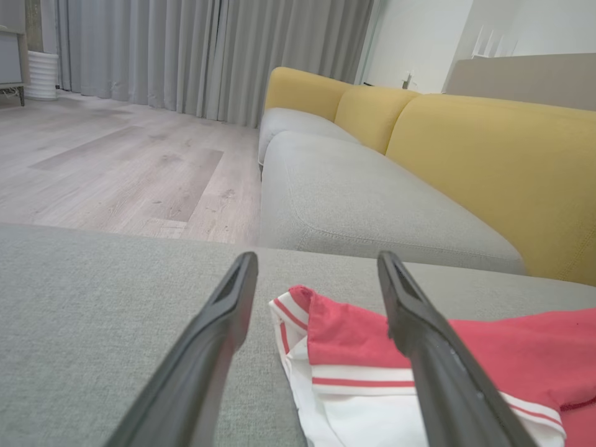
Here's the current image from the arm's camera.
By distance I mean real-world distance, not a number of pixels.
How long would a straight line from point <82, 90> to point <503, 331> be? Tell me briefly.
Best guess: 4.03 metres.
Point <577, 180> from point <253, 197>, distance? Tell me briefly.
That's roughly 1.25 metres.
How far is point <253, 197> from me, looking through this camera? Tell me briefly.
Estimated at 1.55 metres.
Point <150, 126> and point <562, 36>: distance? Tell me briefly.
I'd say 2.63 metres.
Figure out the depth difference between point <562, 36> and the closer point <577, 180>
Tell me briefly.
I'd say 0.67 metres.
